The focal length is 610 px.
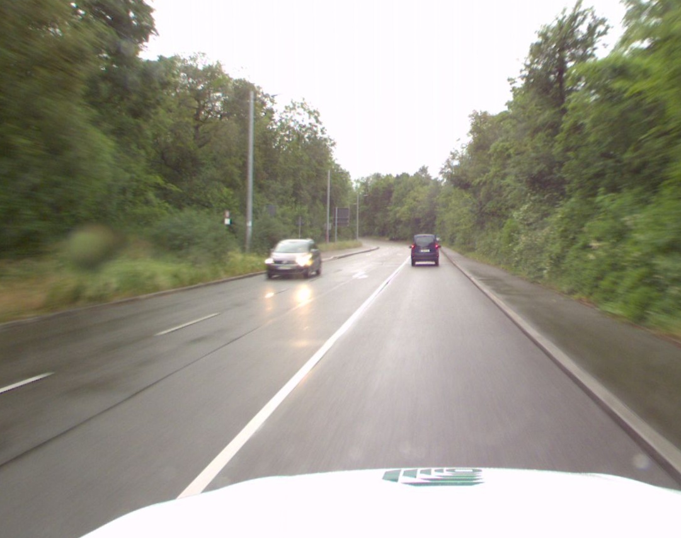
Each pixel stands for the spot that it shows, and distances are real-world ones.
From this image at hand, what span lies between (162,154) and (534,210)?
35953 millimetres

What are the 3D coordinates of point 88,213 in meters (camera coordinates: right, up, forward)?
(-10.50, 2.40, 27.73)

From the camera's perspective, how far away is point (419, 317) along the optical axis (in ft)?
37.9

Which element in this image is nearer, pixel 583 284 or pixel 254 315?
pixel 254 315

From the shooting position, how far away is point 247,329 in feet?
35.2

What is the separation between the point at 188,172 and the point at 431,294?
36.0 metres

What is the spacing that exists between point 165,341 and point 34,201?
5.67m

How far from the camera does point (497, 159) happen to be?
121 feet

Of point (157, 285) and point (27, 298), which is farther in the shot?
point (157, 285)

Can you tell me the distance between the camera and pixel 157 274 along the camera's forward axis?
18367 mm

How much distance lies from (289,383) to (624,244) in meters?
8.82

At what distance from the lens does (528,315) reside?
10.6 metres

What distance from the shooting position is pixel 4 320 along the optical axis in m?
11.9

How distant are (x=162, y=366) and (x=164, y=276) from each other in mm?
11847

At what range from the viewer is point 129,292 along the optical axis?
656 inches

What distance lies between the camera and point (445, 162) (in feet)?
178

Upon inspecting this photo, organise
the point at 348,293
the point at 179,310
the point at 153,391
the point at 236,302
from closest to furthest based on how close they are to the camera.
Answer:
the point at 153,391 → the point at 179,310 → the point at 236,302 → the point at 348,293

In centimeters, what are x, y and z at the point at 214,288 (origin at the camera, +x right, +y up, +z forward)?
(-375, -56, 1961)

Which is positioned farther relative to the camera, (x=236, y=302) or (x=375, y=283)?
(x=375, y=283)

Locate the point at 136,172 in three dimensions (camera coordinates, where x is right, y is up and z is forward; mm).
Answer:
(-12699, 6119, 40840)

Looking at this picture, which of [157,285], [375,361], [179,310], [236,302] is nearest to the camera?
[375,361]

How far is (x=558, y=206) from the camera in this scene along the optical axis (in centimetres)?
1903

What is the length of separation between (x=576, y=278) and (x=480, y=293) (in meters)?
2.52
